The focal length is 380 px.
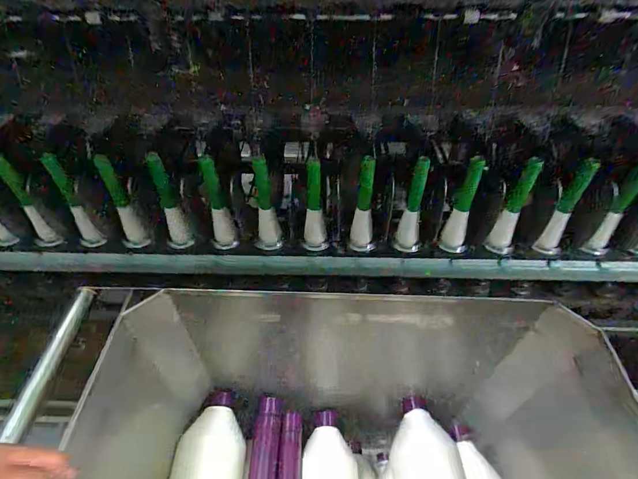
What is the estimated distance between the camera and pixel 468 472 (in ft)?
2.18

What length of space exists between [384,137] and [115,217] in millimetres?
415

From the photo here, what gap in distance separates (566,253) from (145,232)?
24.69 inches

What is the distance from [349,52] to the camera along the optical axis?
1.514 feet

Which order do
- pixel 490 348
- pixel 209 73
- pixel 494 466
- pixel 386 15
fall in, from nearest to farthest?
pixel 386 15
pixel 209 73
pixel 490 348
pixel 494 466

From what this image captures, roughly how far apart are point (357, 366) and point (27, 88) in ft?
2.02

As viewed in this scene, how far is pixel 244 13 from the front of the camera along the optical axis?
0.41m

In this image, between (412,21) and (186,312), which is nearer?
(412,21)

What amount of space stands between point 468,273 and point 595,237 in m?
0.18

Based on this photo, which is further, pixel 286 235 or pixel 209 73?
pixel 286 235

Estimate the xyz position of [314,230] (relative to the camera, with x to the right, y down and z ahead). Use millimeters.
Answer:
(-7, -13, 561)

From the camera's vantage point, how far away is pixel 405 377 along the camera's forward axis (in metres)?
0.64

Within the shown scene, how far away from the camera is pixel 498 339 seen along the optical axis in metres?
0.51

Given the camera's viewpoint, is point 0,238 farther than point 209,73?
Yes

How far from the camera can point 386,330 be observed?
0.53 m

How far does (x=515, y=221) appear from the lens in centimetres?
52.8

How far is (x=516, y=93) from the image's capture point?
0.48 meters

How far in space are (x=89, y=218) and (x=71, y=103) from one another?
16.5cm

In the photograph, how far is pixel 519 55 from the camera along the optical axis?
0.45m

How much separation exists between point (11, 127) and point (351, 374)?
626mm

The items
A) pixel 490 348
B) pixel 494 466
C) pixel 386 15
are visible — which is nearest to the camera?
pixel 386 15

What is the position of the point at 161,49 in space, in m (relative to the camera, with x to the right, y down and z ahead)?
(-0.186, -0.224, 0.446)

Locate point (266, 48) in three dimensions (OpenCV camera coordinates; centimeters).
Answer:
(-6.3, -23.2, 45.8)
